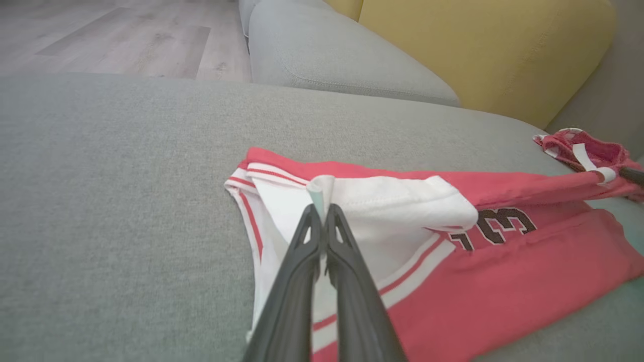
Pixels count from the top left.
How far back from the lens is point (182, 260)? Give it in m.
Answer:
0.152 meters
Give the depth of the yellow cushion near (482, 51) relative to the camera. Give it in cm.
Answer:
70.3 centimeters
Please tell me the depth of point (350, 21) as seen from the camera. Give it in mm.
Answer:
1203 millimeters
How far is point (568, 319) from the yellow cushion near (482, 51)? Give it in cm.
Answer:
77.8 centimeters
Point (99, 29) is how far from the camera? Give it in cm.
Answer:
141.4 centimeters
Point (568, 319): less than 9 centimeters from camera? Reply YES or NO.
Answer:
NO
